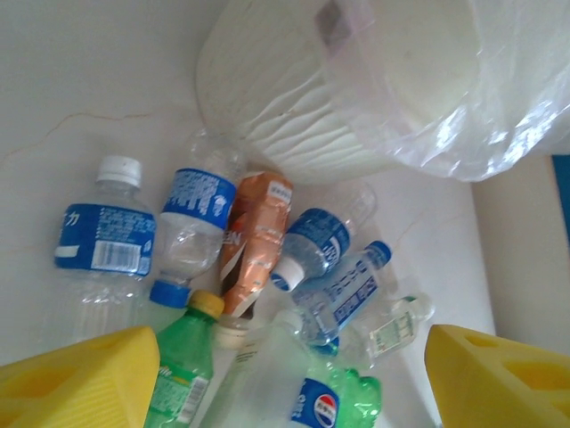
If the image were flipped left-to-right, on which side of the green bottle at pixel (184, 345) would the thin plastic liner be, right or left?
left
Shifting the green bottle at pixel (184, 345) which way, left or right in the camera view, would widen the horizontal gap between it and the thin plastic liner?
left
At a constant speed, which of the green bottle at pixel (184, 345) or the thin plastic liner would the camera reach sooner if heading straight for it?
the thin plastic liner
